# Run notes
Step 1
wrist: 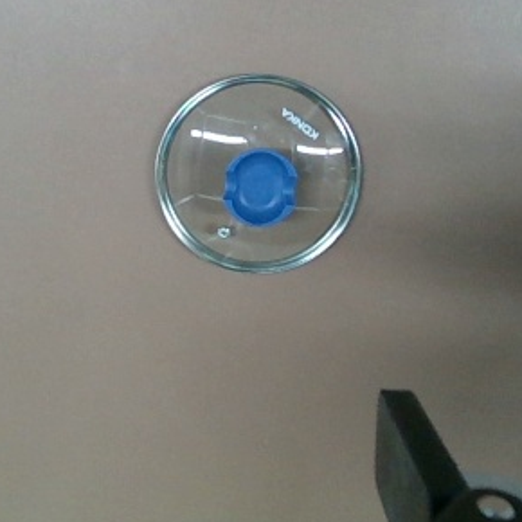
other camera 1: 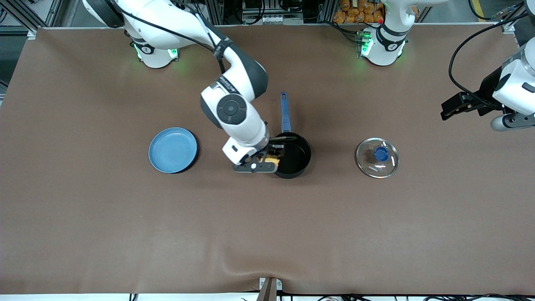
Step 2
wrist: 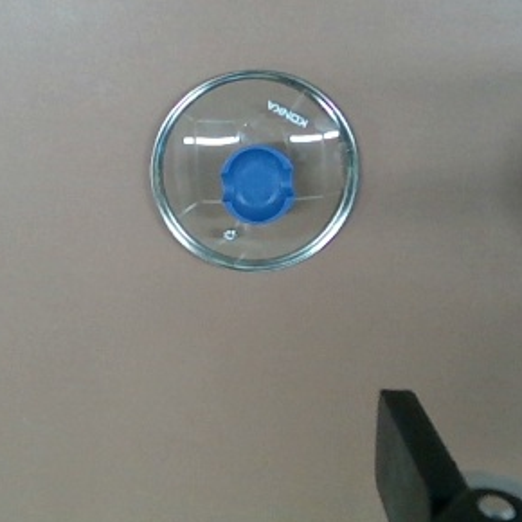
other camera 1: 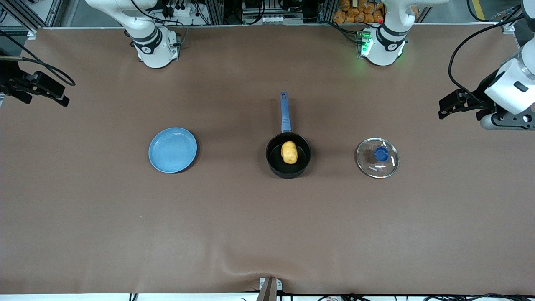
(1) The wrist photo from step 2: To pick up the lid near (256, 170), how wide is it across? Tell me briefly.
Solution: About 6.8 inches, judging by the image.
